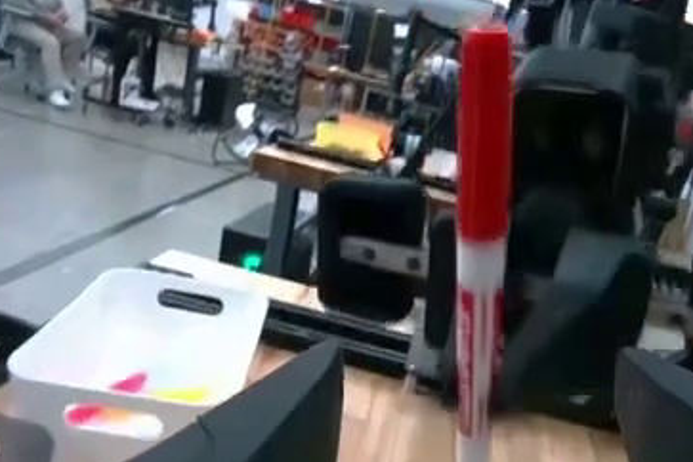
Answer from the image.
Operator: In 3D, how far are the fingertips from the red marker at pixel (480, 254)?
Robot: Measured from the fingertips, the red marker at pixel (480, 254) is 3.8 cm away.
